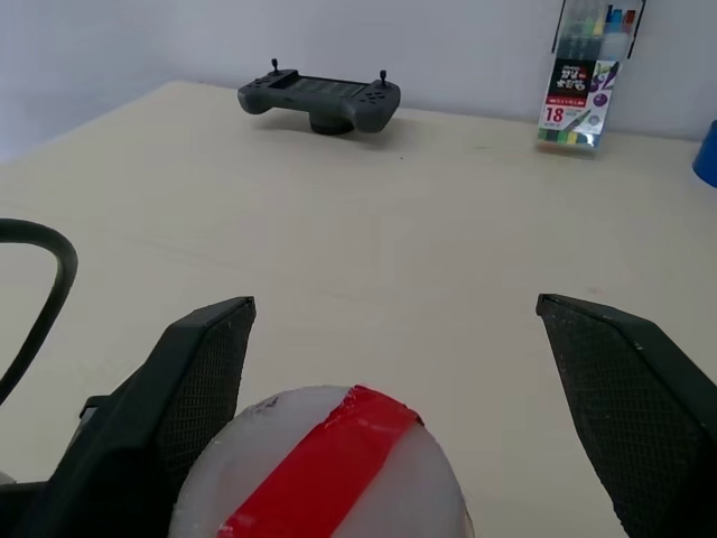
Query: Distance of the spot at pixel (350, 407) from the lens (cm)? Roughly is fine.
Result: 7 centimeters
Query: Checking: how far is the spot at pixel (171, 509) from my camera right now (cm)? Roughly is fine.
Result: 6 centimeters
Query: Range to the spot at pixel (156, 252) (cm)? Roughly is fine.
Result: 40 centimeters
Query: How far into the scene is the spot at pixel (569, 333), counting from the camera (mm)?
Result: 91 millimeters
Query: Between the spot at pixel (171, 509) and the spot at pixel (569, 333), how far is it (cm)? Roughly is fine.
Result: 8 centimeters
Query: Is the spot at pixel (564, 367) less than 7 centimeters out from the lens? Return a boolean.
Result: false
